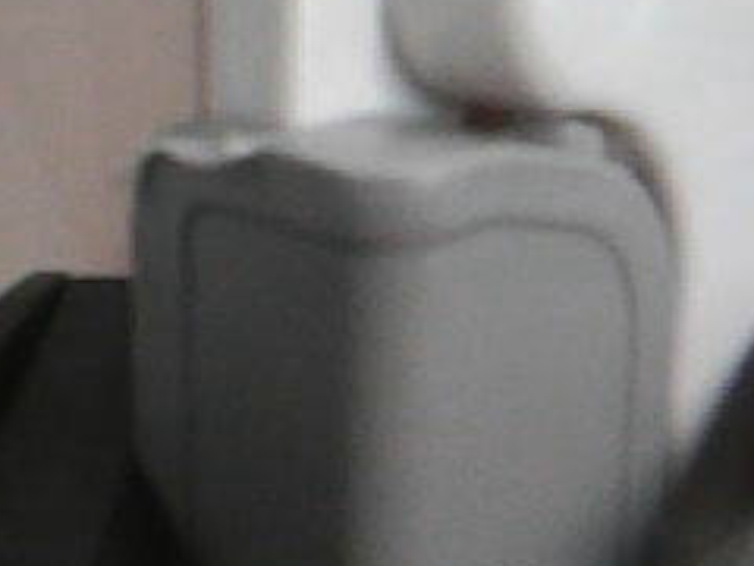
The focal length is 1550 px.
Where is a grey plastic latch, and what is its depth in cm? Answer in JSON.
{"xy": [409, 322], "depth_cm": 8.3}
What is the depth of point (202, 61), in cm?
9.4
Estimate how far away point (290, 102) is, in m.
0.090
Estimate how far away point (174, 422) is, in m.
0.091
